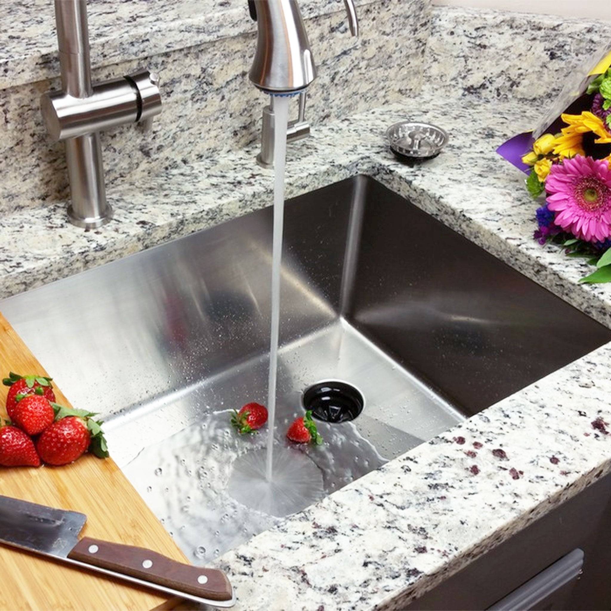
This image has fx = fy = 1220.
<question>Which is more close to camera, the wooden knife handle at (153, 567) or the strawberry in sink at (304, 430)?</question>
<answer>wooden knife handle</answer>
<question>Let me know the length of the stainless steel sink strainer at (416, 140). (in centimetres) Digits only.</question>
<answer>7.7</answer>
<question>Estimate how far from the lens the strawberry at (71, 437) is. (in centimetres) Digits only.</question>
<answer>111.8</answer>
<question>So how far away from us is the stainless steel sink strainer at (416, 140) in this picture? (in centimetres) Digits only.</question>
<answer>154.3</answer>
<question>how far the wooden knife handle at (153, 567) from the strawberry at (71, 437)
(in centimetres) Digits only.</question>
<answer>15.6</answer>
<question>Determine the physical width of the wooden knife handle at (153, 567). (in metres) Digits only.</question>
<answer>0.026</answer>
